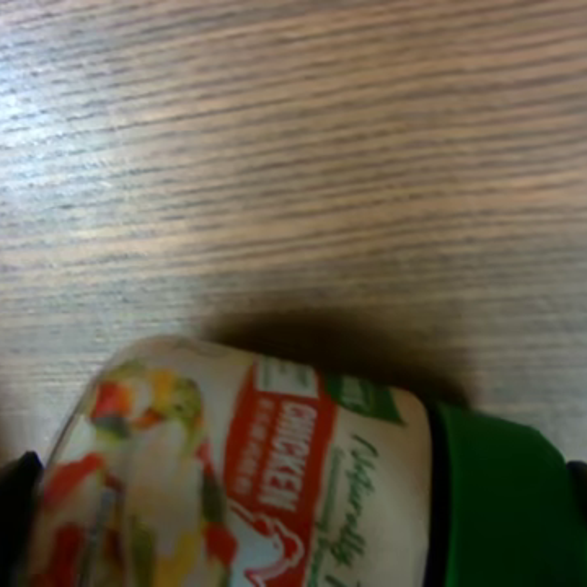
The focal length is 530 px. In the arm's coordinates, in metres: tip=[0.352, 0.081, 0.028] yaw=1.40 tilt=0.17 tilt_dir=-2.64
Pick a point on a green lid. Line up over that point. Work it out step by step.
Green lid: at (520, 543)
Spot straight below the gripper: (298, 485)
Error right in the picture ~ 0.034 m
Error up in the picture ~ 0.004 m
Picture right, in the arm's axes = (cos(yaw), sin(yaw)) = (cos(1.40), sin(1.40)) = (0.170, 0.985)
Picture up, in the arm's axes = (-sin(yaw), cos(yaw)) = (-0.985, 0.170)
Move = error right * picture right + error up * picture up = 0.034 * (0.170, 0.985) + 0.004 * (-0.985, 0.170) = (0.002, 0.034) m
Goal = tip + move = (0.352, 0.081) + (0.002, 0.034) = (0.354, 0.115) m
Length of the move = sqrt(0.002**2 + 0.034**2) = 0.034 m
Lined up already (within 0.02 m)? 0.034 >= 0.02, so no
